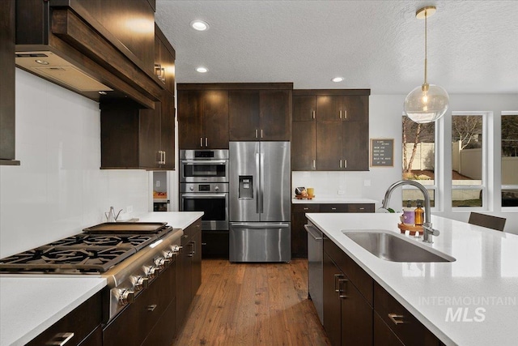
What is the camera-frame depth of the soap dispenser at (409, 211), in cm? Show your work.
Edges: (409, 200), (408, 225)
Real size across the line of sight ≈ 16.7 cm
Size in the image = sqrt((409 - 408)^2 + (225 - 200)^2) = 25 px
Focal length ≈ 290 px
Depth = focal length * real size / size in the image = 290 * 16.7 / 25 = 193.7 cm
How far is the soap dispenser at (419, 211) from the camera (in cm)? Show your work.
Edges: (419, 199), (419, 225)
Real size across the line of sight ≈ 16.9 cm
Size in the image = 225 - 199 = 26 px
Depth = focal length * real size / size in the image = 290 * 16.9 / 26 = 188.5 cm
